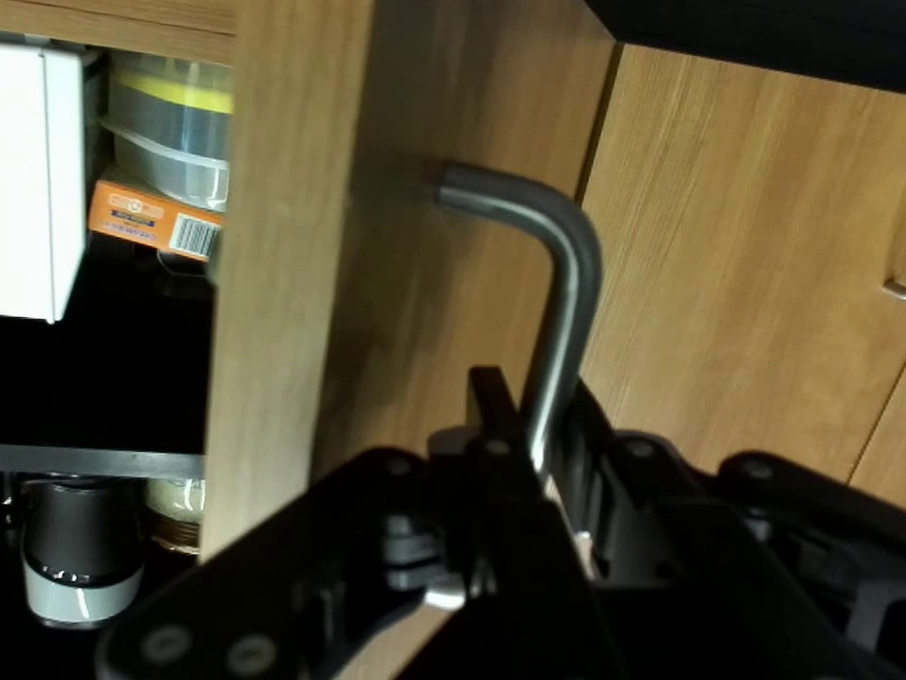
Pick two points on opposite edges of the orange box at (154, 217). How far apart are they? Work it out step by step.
True span ≈ 3.9 cm
Endpoints: (147, 244), (161, 195)
Span in pixels = √((161 - 147)² + (244 - 195)²) = 51 px
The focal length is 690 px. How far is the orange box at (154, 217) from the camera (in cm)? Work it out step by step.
Depth = focal length × true span / span in pixels = 690 × 3.9 / 51 = 52.8 cm
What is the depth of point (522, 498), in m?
0.104
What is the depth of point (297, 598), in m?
0.090
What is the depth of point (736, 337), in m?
0.590
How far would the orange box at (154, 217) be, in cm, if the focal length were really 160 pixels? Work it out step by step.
Depth = focal length × true span / span in pixels = 160 × 3.9 / 51 = 12.2 cm
